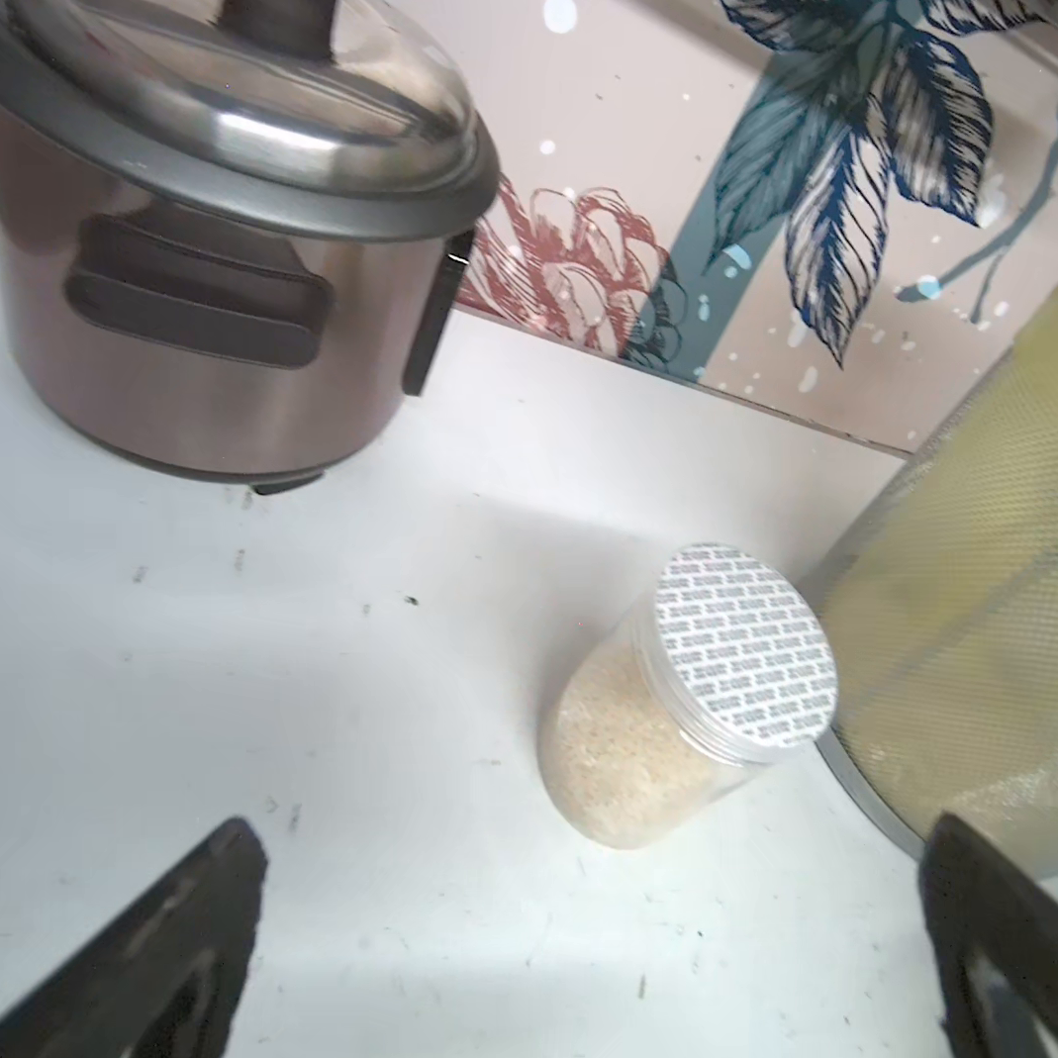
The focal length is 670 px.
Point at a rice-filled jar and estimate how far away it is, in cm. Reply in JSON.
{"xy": [700, 697], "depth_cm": 23.4}
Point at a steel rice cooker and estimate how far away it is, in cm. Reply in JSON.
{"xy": [238, 144], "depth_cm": 22.1}
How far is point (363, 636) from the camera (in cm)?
32.5
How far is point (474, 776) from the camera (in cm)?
30.6
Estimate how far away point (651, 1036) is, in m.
0.271
